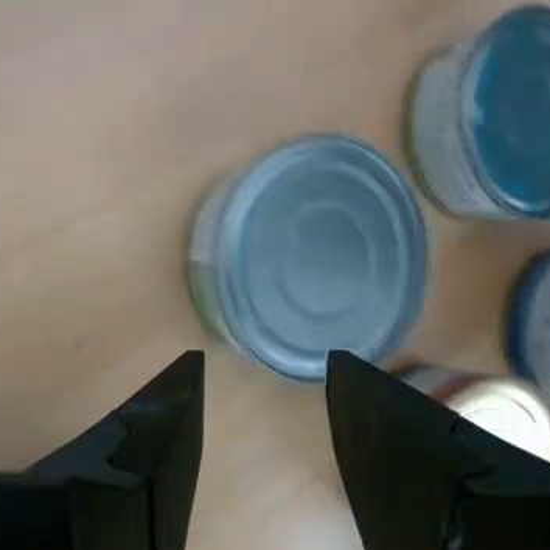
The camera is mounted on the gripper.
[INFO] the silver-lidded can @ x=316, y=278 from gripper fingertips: 7 centimeters
